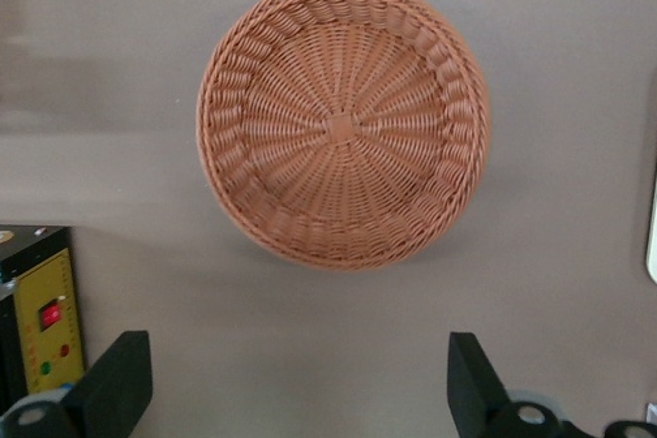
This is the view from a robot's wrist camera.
In the wrist camera image, the vertical offset of the empty basket @ column 346, row 127 from the gripper's pointing line is 4.2 cm up.
To center on the empty basket @ column 346, row 127, the arm must translate right.
Ignoring sideways offset, the empty basket @ column 346, row 127 is ahead of the fingertips along the tool axis by 39.3 cm.
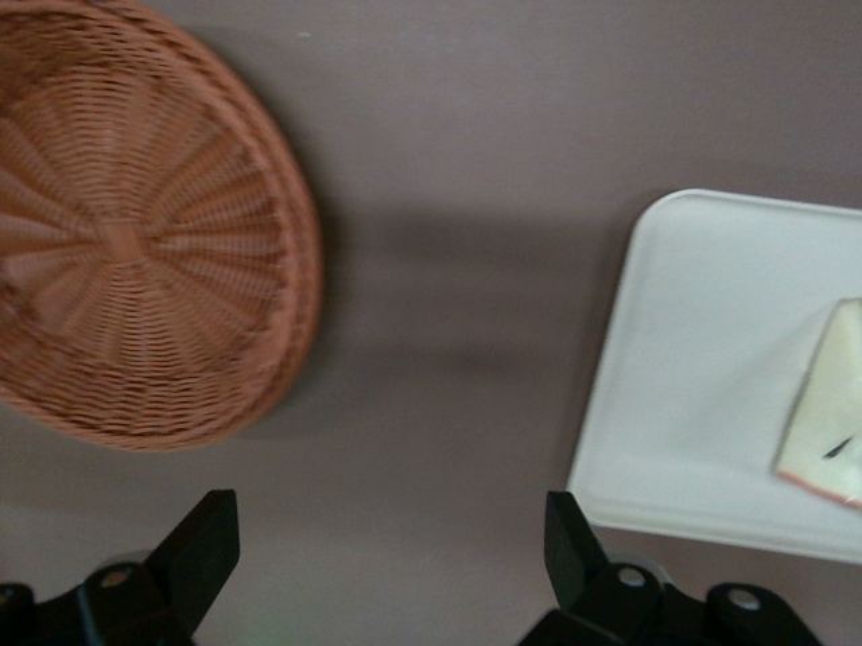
In the wrist camera image, the vertical offset of the basket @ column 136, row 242 from the gripper's pointing line is 7.9 cm up.
To center on the basket, the arm must translate left.
Ignoring sideways offset, the basket is ahead of the fingertips along the tool axis by 21.5 cm.
